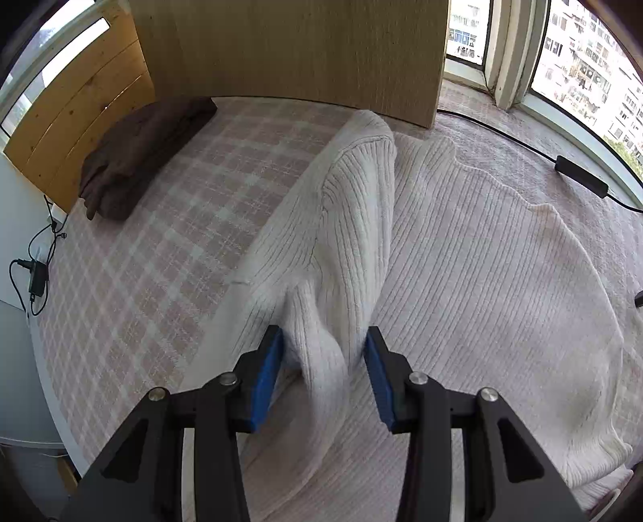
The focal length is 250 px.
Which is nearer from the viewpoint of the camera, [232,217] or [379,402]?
[379,402]

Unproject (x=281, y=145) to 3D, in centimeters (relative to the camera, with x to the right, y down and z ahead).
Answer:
(-4.1, -11.7, 22.2)

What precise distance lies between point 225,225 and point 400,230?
0.14 m

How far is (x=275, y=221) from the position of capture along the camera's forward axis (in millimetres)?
163

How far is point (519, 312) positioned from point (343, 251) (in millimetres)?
129

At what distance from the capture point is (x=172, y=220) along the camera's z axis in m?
0.22

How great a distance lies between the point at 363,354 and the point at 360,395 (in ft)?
0.12

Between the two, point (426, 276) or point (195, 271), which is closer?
point (426, 276)

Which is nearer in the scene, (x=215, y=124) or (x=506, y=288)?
(x=506, y=288)

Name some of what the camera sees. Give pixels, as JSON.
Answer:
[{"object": "folded brown garment", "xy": [136, 152]}, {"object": "wooden board", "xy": [289, 48]}]

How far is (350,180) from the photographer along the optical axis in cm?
13.4

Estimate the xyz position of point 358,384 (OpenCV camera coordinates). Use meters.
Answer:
(0.021, 0.069, 0.130)

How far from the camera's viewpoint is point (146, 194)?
24.8cm

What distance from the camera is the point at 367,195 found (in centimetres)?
13.2

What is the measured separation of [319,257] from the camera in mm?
128

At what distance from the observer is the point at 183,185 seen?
0.765 feet

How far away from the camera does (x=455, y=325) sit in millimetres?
135

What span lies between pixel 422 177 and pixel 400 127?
6.8cm
